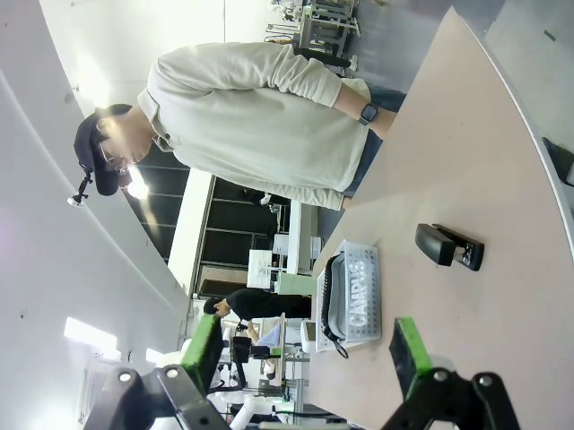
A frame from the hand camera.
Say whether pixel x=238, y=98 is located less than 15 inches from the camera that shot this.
Nope
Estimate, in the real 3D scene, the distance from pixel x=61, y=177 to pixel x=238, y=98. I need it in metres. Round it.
2.21
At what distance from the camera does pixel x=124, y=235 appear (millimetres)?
3326
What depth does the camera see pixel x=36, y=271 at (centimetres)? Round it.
181
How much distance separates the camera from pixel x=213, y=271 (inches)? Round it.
229
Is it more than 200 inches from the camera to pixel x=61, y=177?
Nope
